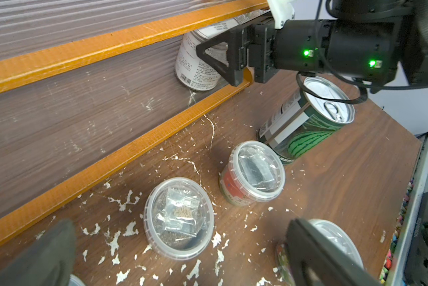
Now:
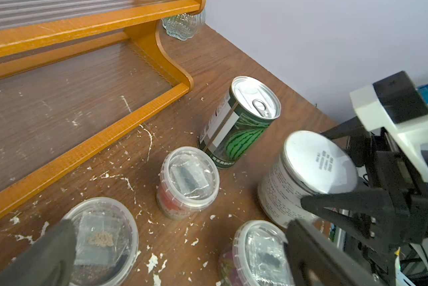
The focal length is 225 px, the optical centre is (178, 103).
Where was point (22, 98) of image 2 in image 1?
[106, 82]
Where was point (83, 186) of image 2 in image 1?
[157, 164]
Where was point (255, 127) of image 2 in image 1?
[325, 129]
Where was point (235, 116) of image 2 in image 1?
[305, 117]
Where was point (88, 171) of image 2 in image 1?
[160, 151]
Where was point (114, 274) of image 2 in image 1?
[195, 244]
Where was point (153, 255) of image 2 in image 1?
[216, 233]
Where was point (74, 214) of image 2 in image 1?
[161, 188]
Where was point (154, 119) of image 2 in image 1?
[216, 110]
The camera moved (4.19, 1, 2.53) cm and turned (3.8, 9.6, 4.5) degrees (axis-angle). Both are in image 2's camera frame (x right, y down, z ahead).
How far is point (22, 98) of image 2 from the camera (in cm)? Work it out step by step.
In image 1: (106, 82)
Lens distortion: small
With the camera's turn undone = (106, 82) rotated by (-3.8, -9.6, -4.5) degrees = (61, 104)
Shift in x = 61 - 22 = 39 px
Pixels from centre = 61 - 178 = -117 px
Depth = (focal length * move right - pixels from centre * move ahead) / shift = (225 * 4.19 - (-117) * 2.53) / 39 = (942.75 - (-296.01)) / 39 = 1238.76 / 39 = 31.8 cm
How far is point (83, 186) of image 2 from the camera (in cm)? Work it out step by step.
In image 1: (157, 164)
Lens distortion: small, but non-square pixels can throw off triangulation
Depth: about 26.9 cm
